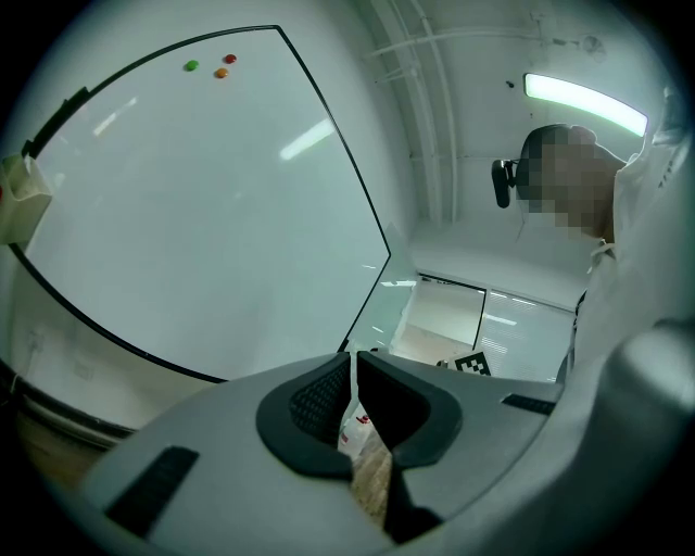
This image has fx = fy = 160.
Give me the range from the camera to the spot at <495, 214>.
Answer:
Maybe 1893 mm.
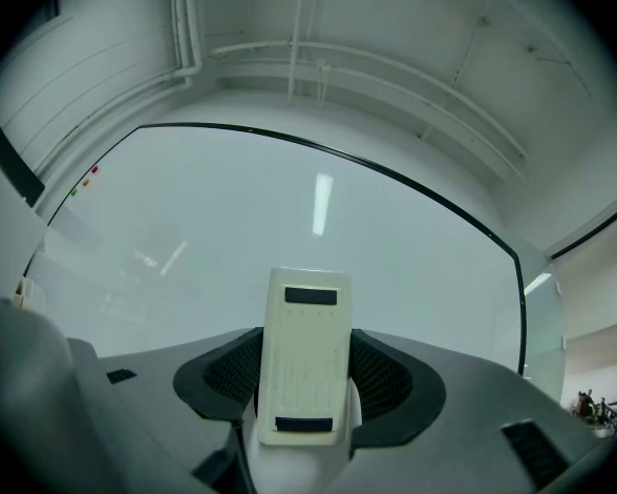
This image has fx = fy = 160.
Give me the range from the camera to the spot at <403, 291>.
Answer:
Maybe 126 mm.
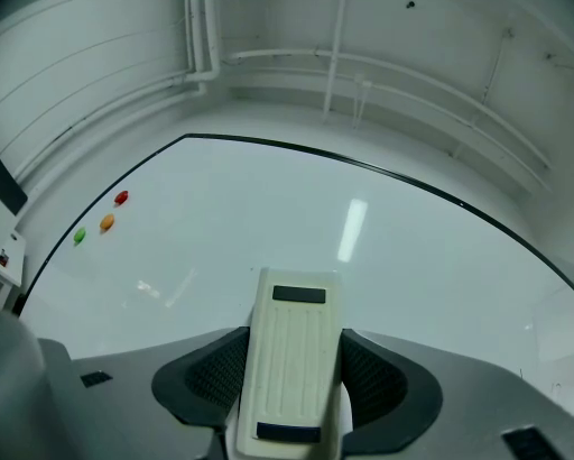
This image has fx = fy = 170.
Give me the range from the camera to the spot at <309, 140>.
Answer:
Maybe 1094 mm.
